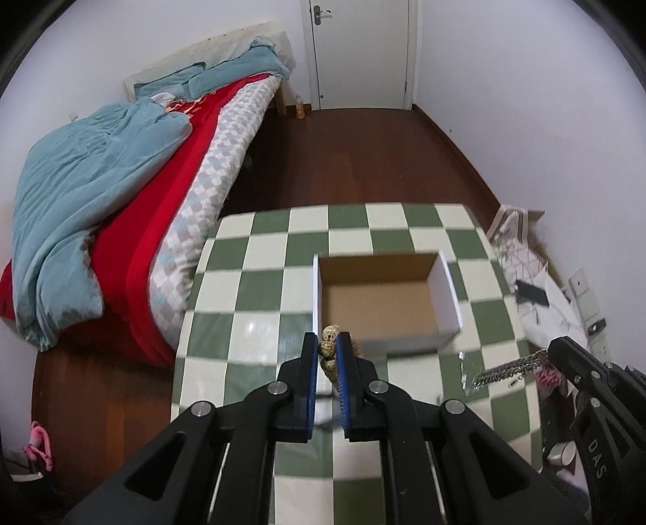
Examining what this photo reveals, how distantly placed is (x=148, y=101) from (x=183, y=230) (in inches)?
29.57

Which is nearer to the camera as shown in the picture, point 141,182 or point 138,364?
point 141,182

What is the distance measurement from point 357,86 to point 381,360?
7.325 feet

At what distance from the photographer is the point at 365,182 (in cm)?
121.3

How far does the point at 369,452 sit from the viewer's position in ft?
0.806

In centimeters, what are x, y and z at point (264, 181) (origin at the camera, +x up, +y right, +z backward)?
(50.5, -33.3, -126.8)

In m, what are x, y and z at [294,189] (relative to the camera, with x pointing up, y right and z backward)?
(0.432, -0.155, -1.208)

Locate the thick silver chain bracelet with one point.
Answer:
[508,369]

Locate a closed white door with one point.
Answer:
(359, 52)

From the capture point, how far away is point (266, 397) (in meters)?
0.069

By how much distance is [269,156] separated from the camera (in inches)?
56.43

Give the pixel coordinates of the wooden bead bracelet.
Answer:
[328,347]

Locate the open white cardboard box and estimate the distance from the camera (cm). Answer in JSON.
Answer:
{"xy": [385, 301], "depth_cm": 36.1}

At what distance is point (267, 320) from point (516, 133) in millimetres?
1228

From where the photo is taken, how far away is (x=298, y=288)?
1.258 ft

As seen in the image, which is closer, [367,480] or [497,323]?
[367,480]

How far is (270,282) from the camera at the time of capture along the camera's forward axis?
1.285 ft

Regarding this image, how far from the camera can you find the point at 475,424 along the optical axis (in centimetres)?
5.0

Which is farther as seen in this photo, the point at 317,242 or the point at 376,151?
the point at 376,151

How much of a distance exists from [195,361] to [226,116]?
3.080 feet

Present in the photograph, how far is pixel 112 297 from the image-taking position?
1.158ft
